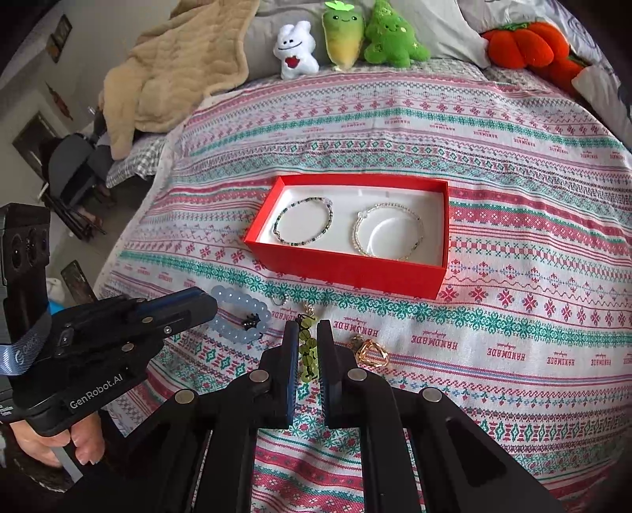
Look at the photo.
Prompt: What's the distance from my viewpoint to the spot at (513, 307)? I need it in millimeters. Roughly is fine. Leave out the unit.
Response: 157

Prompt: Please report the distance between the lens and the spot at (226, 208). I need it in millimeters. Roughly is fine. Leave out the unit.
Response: 328

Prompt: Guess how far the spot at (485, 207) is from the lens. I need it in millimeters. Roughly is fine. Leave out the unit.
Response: 212

